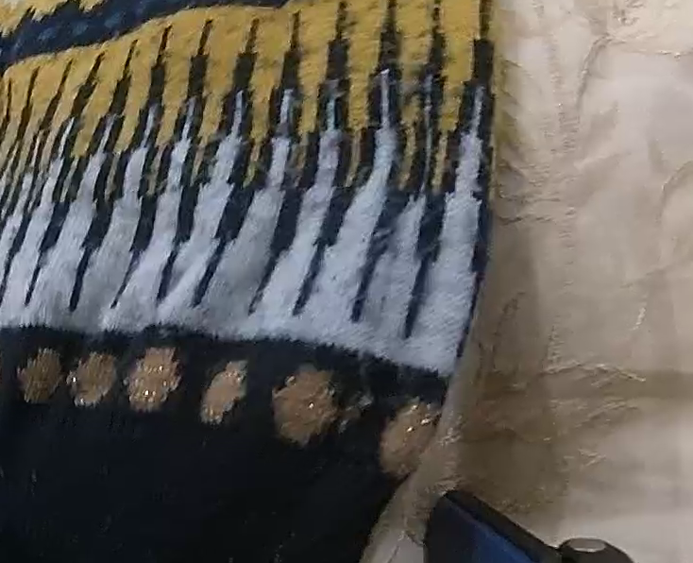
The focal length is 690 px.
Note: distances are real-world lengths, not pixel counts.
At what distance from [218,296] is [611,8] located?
0.116 metres

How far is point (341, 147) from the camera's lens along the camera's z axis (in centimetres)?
14.3

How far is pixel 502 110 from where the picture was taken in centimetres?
14.8

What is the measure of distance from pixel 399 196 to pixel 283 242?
0.024 meters

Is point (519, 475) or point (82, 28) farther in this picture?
point (82, 28)

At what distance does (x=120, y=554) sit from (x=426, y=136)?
0.333 ft

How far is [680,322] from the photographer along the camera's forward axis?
127 millimetres

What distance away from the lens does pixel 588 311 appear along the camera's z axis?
132 mm

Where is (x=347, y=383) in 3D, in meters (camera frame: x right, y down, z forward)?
(0.000, 0.018, 0.124)

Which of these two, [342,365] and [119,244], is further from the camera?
[119,244]

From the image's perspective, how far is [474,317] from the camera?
0.127m

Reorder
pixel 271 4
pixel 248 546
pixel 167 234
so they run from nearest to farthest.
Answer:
pixel 248 546 < pixel 167 234 < pixel 271 4

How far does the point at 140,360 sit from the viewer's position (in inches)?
5.24

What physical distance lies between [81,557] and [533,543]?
0.278 feet

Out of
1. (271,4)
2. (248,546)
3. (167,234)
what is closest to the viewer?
(248,546)

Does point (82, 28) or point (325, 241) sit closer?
point (325, 241)

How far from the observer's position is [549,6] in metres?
0.158

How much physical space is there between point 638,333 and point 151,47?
0.132 metres

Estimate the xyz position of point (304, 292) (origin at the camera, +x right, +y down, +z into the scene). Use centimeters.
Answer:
(-0.8, 0.2, 13.2)

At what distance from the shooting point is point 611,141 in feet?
0.463

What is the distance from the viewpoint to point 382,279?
13.0 cm

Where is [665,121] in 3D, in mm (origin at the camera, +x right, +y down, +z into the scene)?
(70, -35, 141)

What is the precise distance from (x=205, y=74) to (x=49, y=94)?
49 mm
